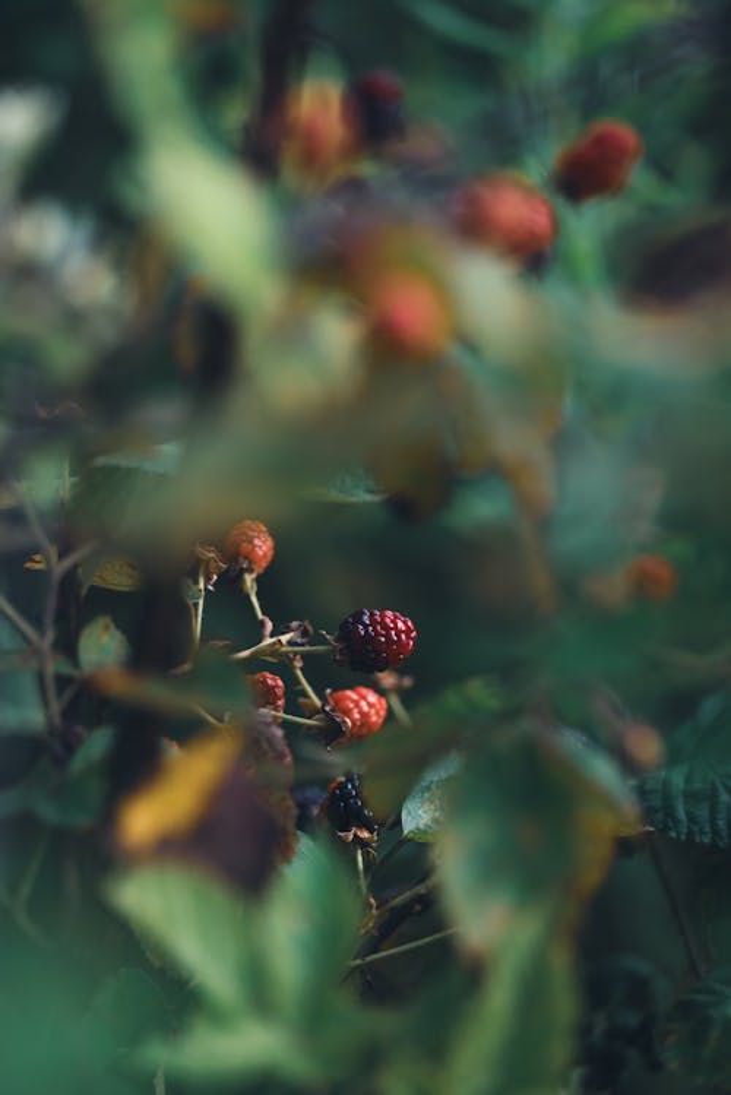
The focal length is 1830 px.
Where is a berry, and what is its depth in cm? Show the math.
Pixel: (505, 217)
Endpoints: (455, 196), (554, 236)
Apparent size = sqrt((554 - 455)^2 + (236 - 196)^2) = 107 px
True size: about 2.0 cm
Depth = focal length * true size / apparent size = 1830 * 2.0 / 107 = 34.2 cm
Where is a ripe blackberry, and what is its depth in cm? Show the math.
Pixel: (375, 639)
Endpoints: (336, 646), (415, 632)
Apparent size = sqrt((415 - 336)^2 + (646 - 632)^2) = 80 px
True size: about 1.7 cm
Depth = focal length * true size / apparent size = 1830 * 1.7 / 80 = 38.9 cm
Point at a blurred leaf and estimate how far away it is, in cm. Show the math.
Pixel: (525, 831)
Endpoints: (458, 924), (575, 760)
Apparent size = sqrt((575 - 458)^2 + (924 - 760)^2) = 201 px
True size: about 3.2 cm
Depth = focal length * true size / apparent size = 1830 * 3.2 / 201 = 29.1 cm
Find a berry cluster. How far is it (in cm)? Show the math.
Pixel: (291, 648)
Endpoints: (239, 522), (376, 835)
Apparent size = sqrt((376 - 239)^2 + (835 - 522)^2) = 342 px
True size: about 7.3 cm
Depth = focal length * true size / apparent size = 1830 * 7.3 / 342 = 39.1 cm
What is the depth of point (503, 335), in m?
0.29
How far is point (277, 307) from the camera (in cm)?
28.9
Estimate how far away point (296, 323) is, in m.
0.29
